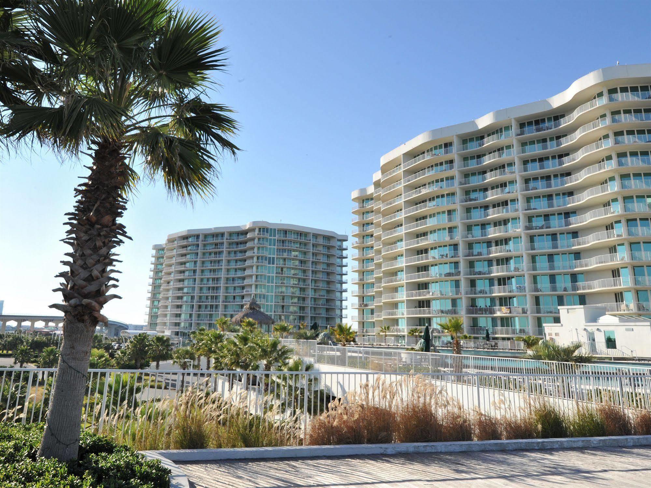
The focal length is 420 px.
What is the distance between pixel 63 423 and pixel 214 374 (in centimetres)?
293

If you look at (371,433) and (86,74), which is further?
(371,433)

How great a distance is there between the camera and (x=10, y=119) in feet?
16.2

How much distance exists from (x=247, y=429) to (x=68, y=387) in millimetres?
2829

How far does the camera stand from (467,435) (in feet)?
23.5

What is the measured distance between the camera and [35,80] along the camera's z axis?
5.60 m

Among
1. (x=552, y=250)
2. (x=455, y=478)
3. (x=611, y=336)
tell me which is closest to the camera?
(x=455, y=478)

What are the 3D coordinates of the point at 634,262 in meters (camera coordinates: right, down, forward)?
(27.53, 1.68, 37.22)

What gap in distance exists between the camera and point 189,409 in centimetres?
616

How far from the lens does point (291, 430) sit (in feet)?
21.7

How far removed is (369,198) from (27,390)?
6680cm

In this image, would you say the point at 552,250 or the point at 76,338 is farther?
the point at 552,250

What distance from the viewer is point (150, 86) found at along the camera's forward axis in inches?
224

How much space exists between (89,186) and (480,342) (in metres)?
39.9

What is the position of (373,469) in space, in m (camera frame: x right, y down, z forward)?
(0.65, 3.02, 5.60)

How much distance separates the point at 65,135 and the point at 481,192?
2010 inches

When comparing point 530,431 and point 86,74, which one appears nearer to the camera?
point 86,74

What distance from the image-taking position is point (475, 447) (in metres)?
6.79

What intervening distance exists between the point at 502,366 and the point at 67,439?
16.6 meters

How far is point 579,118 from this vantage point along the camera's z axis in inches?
1668

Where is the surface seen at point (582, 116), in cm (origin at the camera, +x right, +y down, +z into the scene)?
(2577, -1282, 4191)

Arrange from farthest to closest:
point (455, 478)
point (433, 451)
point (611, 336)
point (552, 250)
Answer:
point (552, 250), point (611, 336), point (433, 451), point (455, 478)

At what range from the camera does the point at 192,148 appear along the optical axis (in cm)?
611
